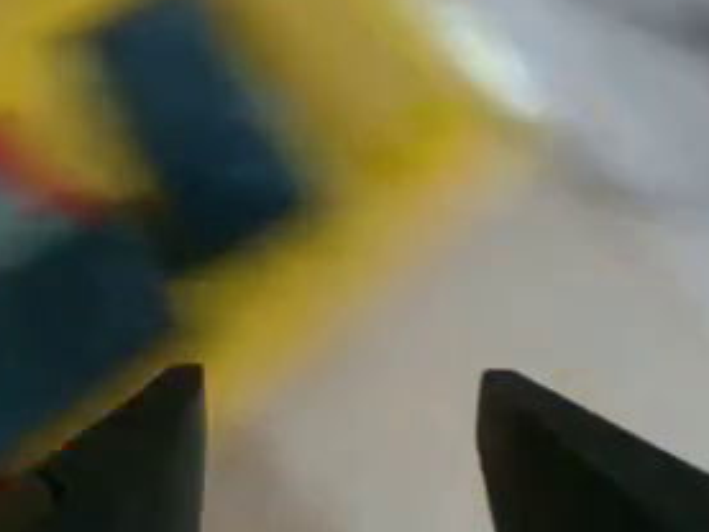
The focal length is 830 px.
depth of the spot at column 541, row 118 7.6 inches.
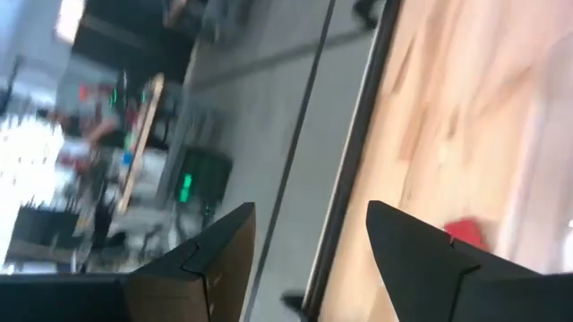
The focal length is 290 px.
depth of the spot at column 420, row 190 16.4 inches.
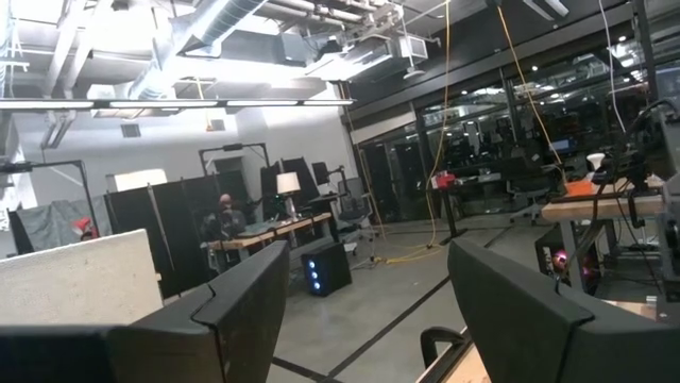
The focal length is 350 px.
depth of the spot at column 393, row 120 209.8 inches.
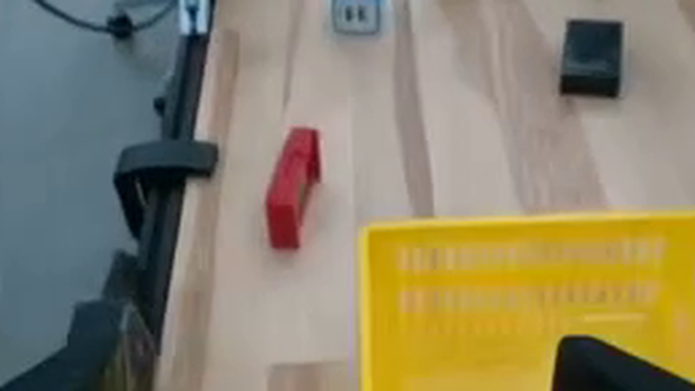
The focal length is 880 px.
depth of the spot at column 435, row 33 24.3 inches.
